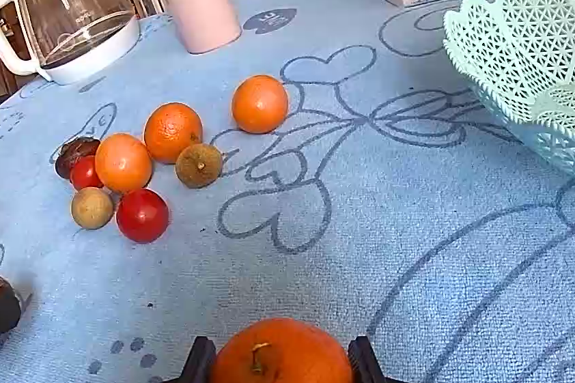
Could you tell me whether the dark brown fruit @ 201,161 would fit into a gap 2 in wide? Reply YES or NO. YES
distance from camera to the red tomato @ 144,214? 8.5 in
